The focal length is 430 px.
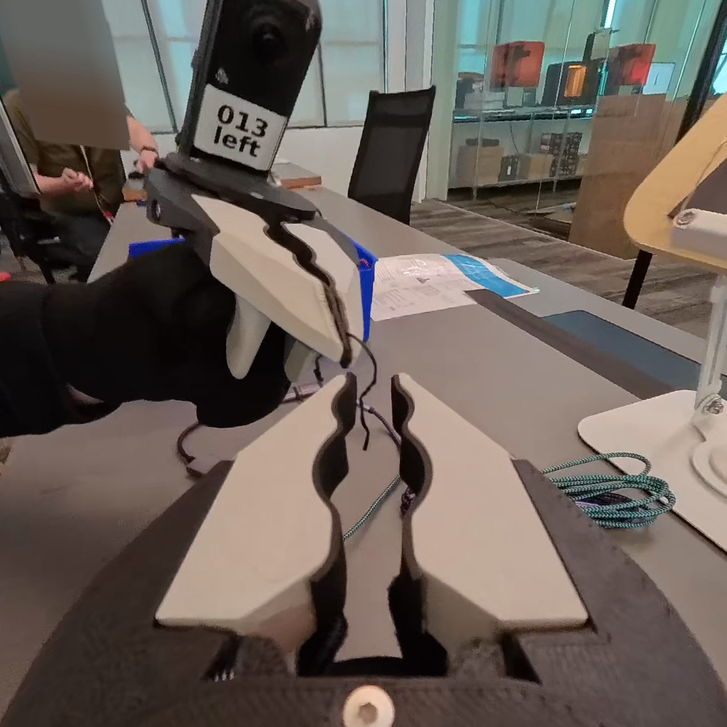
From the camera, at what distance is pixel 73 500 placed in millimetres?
325

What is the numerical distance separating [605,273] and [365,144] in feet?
6.37

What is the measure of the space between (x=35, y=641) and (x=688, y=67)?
6565mm

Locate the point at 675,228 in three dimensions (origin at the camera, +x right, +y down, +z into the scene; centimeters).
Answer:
(21.2, -8.8, 30.1)

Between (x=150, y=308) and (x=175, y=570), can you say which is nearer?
(x=175, y=570)

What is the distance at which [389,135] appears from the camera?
5.636ft

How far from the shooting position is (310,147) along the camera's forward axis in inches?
197.79

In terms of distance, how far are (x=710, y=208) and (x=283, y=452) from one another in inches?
13.95

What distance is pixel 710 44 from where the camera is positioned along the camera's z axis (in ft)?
4.60

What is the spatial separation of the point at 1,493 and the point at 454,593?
0.41m

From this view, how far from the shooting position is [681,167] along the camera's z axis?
0.34 metres

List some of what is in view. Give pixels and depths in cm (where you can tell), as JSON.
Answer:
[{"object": "thin black cord", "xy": [364, 409]}, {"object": "small grey hub", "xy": [202, 466]}, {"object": "person", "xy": [74, 184], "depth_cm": 172.6}]

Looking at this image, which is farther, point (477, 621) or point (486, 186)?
point (486, 186)

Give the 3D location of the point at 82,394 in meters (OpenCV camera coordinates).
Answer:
(-0.183, 0.023, 0.282)

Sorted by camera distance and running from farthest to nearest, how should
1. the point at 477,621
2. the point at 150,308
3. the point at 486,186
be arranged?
the point at 486,186 → the point at 150,308 → the point at 477,621

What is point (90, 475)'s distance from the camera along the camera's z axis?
35.0cm

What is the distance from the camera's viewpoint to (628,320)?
0.59m

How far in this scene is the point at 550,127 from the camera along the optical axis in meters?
5.28
